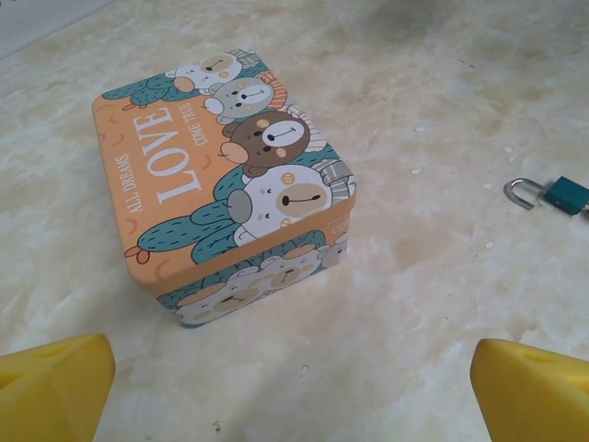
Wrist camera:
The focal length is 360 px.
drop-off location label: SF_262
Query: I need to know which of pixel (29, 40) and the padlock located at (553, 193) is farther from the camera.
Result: pixel (29, 40)
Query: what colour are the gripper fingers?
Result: bright yellow
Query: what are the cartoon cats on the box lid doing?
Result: those are cartoon bears on the lid, not cats.
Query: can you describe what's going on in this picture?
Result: a rectangular box decorated with cartoon bears and cactus shapes sits on a pale, marbled surface. a small padlock with its shackle open lies off to the right. two yellow gripper fingers poke in at the bottom corners.
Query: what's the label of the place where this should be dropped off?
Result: SF_262
